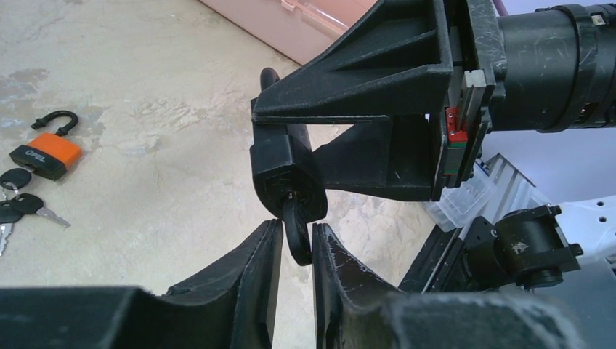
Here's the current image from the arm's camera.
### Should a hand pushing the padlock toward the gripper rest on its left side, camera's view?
yes

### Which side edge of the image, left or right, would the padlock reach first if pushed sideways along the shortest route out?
left

